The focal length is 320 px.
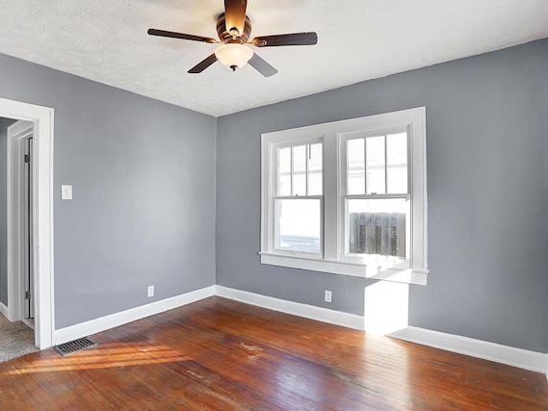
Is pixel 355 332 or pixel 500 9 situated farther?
pixel 355 332

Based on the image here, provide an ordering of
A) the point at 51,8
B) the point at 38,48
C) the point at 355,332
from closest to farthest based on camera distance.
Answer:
the point at 51,8, the point at 38,48, the point at 355,332

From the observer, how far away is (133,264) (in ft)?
11.7

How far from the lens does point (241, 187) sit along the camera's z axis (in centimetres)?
436

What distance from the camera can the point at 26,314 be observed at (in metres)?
3.51

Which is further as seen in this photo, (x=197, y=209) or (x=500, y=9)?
(x=197, y=209)

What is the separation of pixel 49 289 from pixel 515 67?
4.44m

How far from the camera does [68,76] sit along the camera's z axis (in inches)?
118

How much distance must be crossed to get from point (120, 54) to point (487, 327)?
388 cm

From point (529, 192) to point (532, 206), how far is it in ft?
0.35

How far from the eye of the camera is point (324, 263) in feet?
11.9

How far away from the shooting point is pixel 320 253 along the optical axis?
3.73m

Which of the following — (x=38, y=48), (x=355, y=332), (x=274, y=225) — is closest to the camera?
(x=38, y=48)

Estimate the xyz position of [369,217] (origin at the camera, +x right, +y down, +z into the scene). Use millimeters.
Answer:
(1010, 123, 3426)

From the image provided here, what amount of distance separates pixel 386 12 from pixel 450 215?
1.78 m

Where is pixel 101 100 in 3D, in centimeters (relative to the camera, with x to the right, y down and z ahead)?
(-181, -110, 326)

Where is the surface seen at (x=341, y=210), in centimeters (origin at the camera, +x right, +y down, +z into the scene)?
(74, 5, 354)

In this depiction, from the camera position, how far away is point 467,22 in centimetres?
230

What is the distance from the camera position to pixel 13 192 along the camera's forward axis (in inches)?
137

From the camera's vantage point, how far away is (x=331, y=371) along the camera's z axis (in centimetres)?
255

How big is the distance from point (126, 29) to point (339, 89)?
2200mm

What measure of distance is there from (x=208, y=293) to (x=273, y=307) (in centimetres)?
103
